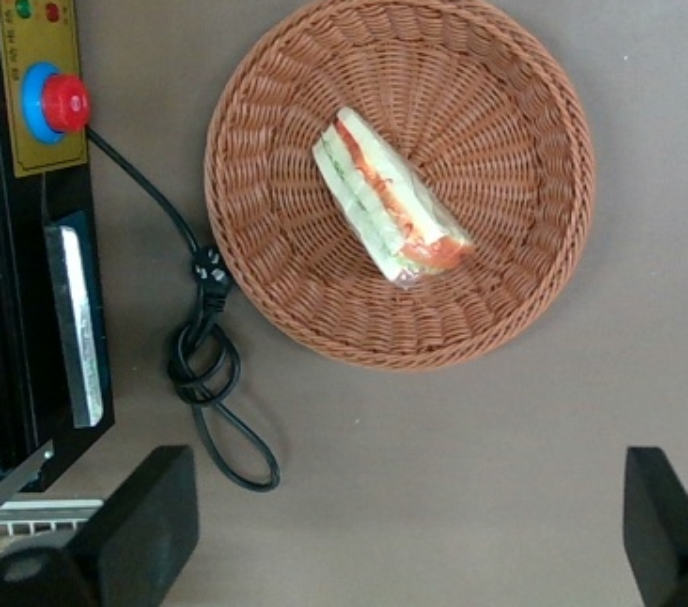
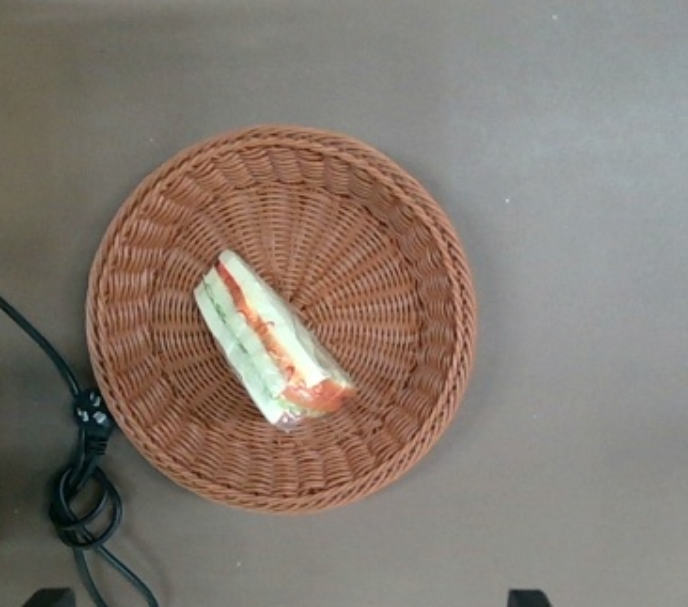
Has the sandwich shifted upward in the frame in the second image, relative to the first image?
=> no
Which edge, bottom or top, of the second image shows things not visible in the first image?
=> top
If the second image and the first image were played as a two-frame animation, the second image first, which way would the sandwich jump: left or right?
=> right
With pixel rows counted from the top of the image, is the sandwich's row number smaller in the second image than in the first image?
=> no
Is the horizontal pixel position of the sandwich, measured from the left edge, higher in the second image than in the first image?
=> no
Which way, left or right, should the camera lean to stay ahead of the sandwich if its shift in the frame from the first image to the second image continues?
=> left
